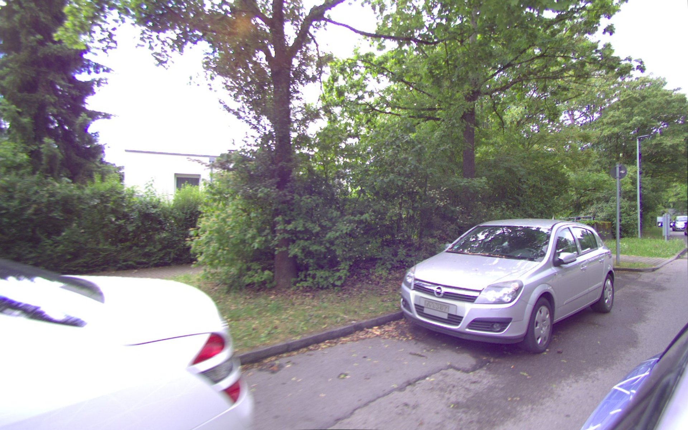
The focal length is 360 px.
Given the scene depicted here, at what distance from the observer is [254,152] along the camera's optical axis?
21.6 feet

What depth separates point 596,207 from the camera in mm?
23439

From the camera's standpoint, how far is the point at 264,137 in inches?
255

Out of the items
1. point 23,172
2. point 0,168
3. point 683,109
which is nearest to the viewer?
point 0,168

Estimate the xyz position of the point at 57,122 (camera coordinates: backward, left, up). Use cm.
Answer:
(-1005, 798, 240)

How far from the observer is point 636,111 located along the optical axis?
22.8 metres

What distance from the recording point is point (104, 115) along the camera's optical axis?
10.6 metres

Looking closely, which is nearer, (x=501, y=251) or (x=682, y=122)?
(x=501, y=251)

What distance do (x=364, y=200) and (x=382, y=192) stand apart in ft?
1.52

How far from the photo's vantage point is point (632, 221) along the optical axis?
21031 mm

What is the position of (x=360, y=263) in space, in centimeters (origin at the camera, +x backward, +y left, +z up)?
(-721, -43, -102)

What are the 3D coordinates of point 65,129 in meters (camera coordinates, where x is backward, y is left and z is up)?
(-10.62, 8.17, 2.33)

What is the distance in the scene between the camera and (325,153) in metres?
7.59

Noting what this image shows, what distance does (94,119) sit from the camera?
10531mm

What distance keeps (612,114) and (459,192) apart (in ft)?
67.9

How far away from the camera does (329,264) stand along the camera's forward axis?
6.85 metres

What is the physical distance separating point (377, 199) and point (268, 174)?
2.64m

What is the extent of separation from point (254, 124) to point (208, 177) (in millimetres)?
1550

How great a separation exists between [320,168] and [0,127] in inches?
356

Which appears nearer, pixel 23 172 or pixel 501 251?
pixel 501 251

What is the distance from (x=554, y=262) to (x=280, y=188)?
4.21m

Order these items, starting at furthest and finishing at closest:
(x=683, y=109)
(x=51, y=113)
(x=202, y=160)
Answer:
(x=683, y=109), (x=51, y=113), (x=202, y=160)

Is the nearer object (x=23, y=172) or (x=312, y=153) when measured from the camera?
(x=312, y=153)
